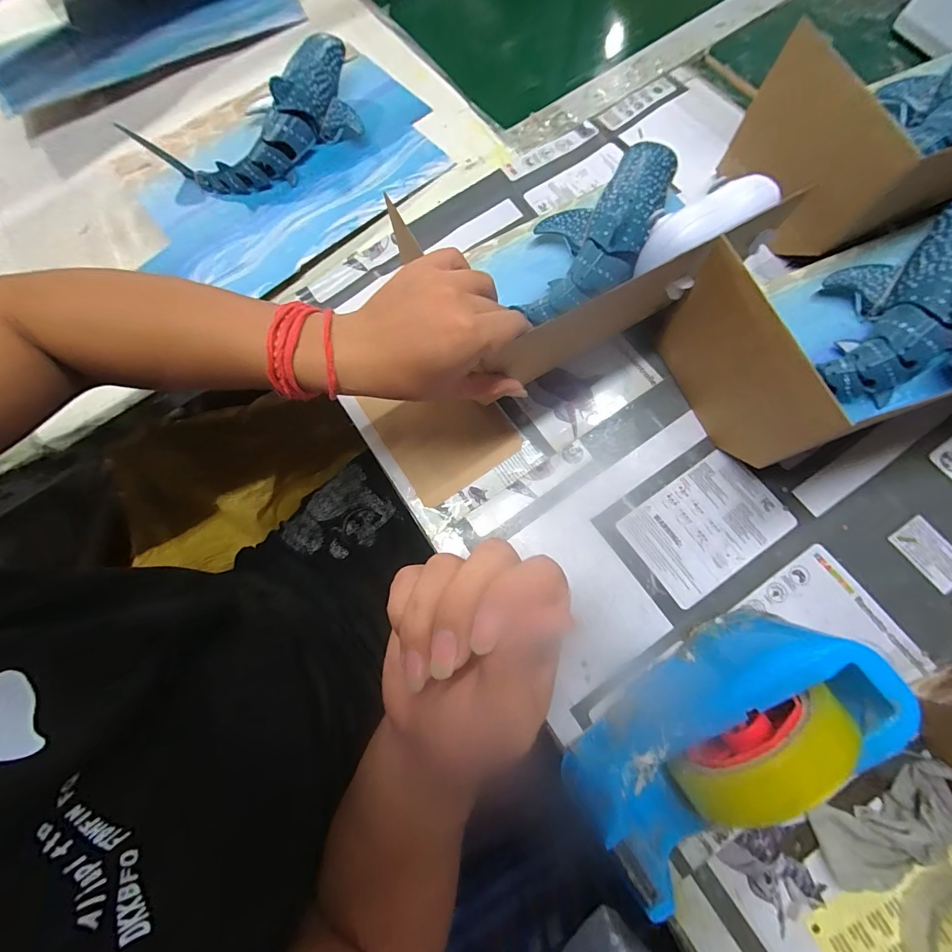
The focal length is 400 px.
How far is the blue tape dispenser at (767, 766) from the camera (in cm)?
26.2
